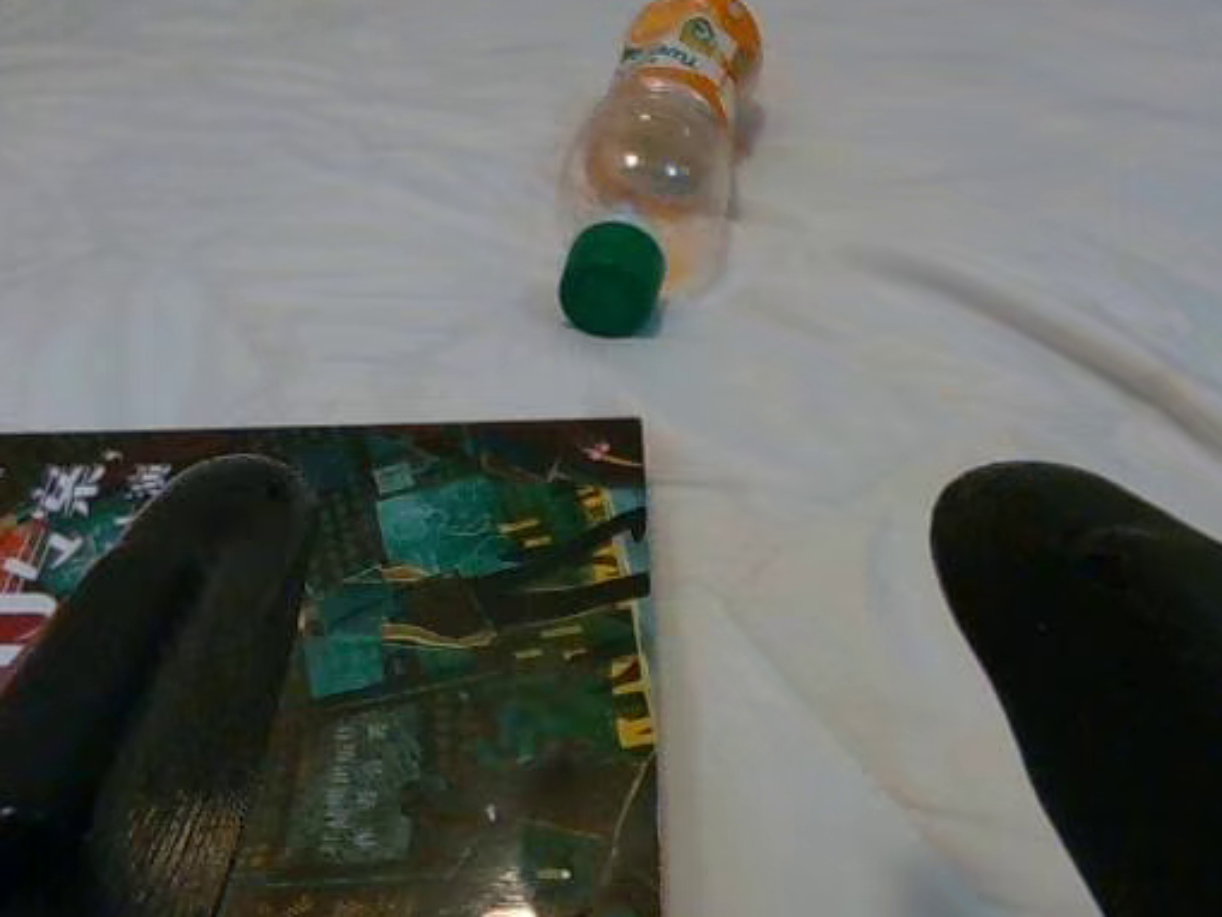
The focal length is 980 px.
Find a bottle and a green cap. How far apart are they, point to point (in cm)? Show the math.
Bottle: at (654, 154), depth: about 33.7 cm
Green cap: at (615, 267), depth: about 27.3 cm
Offset across the image: about 5.2 cm
Depth offset = 33.7 - 27.3 = 6.4 cm
Distance = sqrt(offset across the image^2 + depth offset^2) = sqrt(5.2^2 + 6.4^2) = 8.2 cm
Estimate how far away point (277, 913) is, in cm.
16.0
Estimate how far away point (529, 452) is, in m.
0.23
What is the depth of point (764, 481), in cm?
23.0
